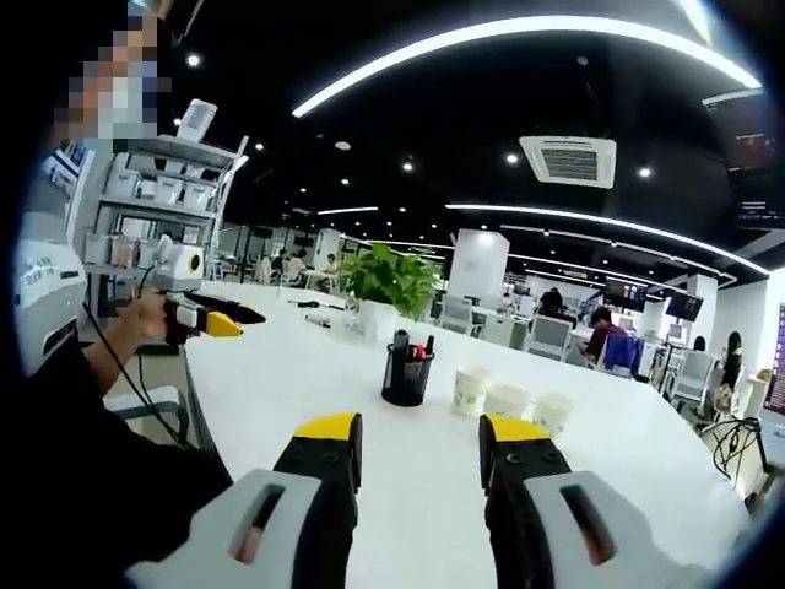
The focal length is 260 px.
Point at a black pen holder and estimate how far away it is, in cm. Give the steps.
Position in the image: (405, 383)
Edges: (386, 373), (425, 382)
Span in the image = sqrt((425 - 386)^2 + (382 - 373)^2) = 40 px
True span ≈ 7.3 cm
Distance = focal length * true span / span in the image = 260 * 7.3 / 40 = 47.5 cm
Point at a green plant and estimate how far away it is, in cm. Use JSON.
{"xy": [377, 275], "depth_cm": 84.1}
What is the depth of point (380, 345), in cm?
83.5
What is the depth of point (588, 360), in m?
2.207
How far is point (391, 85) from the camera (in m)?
1.863
